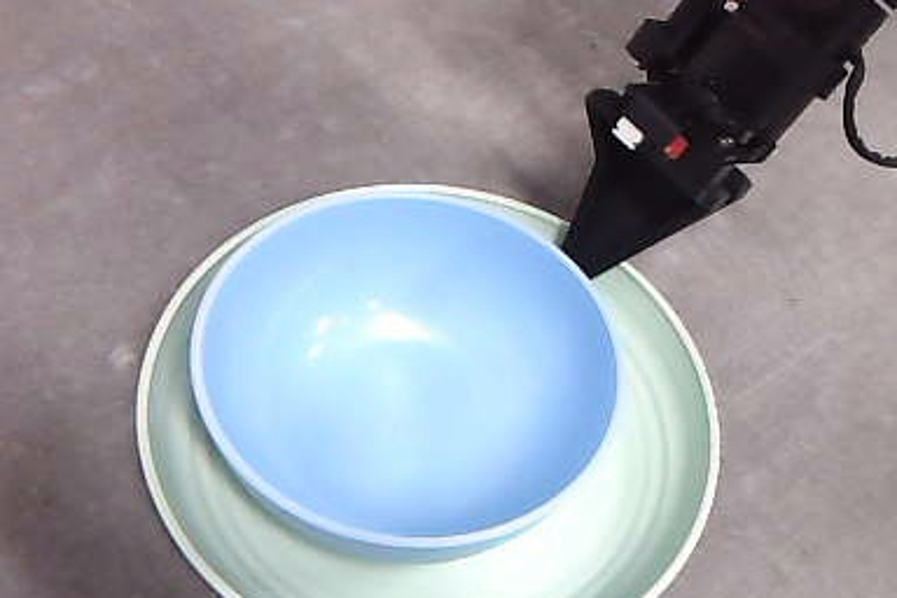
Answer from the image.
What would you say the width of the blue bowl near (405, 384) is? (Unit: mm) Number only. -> 135
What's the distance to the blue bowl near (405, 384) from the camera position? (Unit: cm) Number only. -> 40.0
